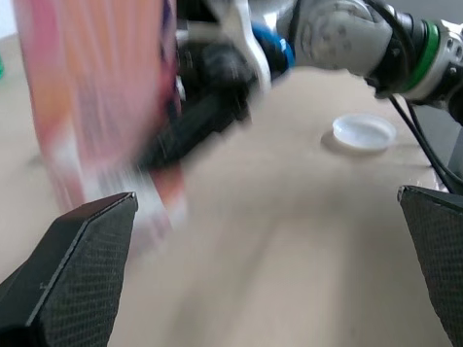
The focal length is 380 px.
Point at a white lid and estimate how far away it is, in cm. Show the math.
Position in the image: (362, 132)
Edge pixels: (334, 129), (395, 135)
Apparent size = √((395 − 334)² + (135 − 129)²) = 61 px
Physical size ≈ 6.5 cm
Depth = focal length × physical size ÷ apparent size = 380 × 6.5 ÷ 61 = 40.5 cm
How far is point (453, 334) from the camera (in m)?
0.08
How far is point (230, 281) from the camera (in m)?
0.24
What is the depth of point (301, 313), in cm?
21.7
